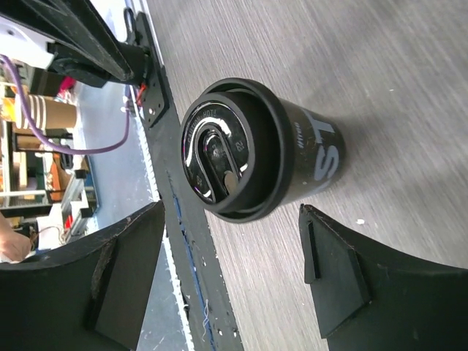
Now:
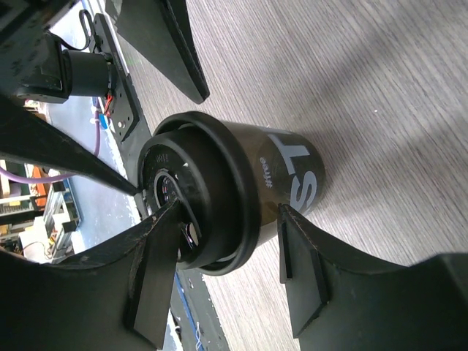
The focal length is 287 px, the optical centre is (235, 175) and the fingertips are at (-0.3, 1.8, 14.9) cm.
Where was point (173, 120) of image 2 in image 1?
[226, 83]
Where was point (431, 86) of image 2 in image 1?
[441, 67]
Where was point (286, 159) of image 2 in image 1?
[315, 129]
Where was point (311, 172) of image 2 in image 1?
[335, 147]
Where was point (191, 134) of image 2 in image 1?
[241, 95]
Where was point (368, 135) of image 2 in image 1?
[383, 112]
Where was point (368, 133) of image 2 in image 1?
[384, 110]
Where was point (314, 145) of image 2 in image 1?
[338, 126]
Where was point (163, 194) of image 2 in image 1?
[204, 148]
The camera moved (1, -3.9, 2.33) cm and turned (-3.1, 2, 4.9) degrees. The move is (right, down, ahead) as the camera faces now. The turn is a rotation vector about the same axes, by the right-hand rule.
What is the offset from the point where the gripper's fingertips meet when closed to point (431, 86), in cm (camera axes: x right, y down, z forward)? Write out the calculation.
In image 1: (441, 67)
Lens distortion: small
Without the rotation = (441, 67) rotated by (3.1, -2, -4.9) degrees = (420, 35)
Disparity in y = 35 − 86 = -51 px
Pixels from centre = 35 − 175 = -140 px
Depth = (focal length × move down − pixels from centre × move ahead) / disparity = (287 × (-3.9) − (-140) × 2.33) / (-51) = (-1119.3 − (-326.2)) / (-51) = -793.1 / (-51) = 15.6 cm
Right of the camera ≈ 10.8 cm
Down from the camera ≈ -4.9 cm
From the fingertips = (right, down, depth) − fingertips = (10.8, -4.9, 15.6) − (-0.3, 1.8, 14.9) = (11.1, -6.7, 0.7) cm
Between the fingers? no
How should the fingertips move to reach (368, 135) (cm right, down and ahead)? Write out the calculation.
In image 1: (383, 112)
Lens distortion: small
Without the rotation = (383, 112) rotated by (3.1, -2, -4.9) degrees = (366, 85)
Disparity in y = 85 − 135 = -50 px
Pixels from centre = 85 − 175 = -90 px
Depth = (focal length × move down − pixels from centre × move ahead) / disparity = (287 × (-3.9) − (-90) × 2.33) / (-50) = (-1119.3 − (-209.7)) / (-50) = -909.6 / (-50) = 18.2 cm
Right of the camera = (x − centre x) × depth / focal length = (368 − 235) × 18.2 / 287 = 8.4 cm
Down from the camera = (y − centre y) × depth / focal length = (135 − 175) × 18.2 / 287 = -2.5 cm
From the fingertips = (right, down, depth) − fingertips = (8.4, -2.5, 18.2) − (-0.3, 1.8, 14.9) = (8.7, -4.3, 3.3) cm
Between the fingers? no
